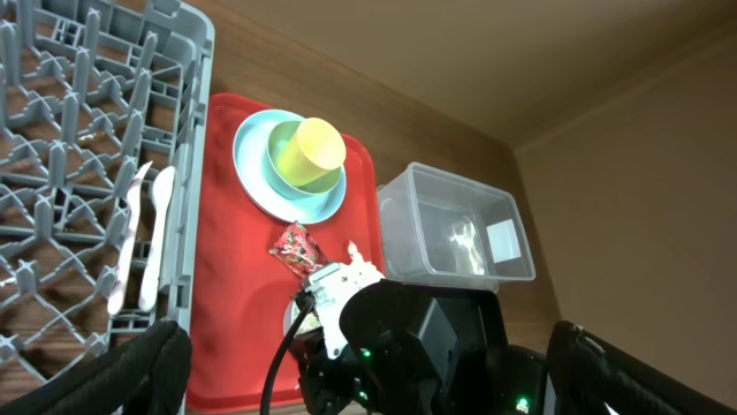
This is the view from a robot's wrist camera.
Question: Please report the distance between the fingertips and the yellow cup at pixel x=313, y=155. No need to be exact. Reply in plain English.
Answer: About 16in straight-line.

Question: Please report the distance between the fingertips and the white plastic utensil at pixel x=162, y=186. No need to be exact. Reply in plain English.
Answer: About 15in straight-line.

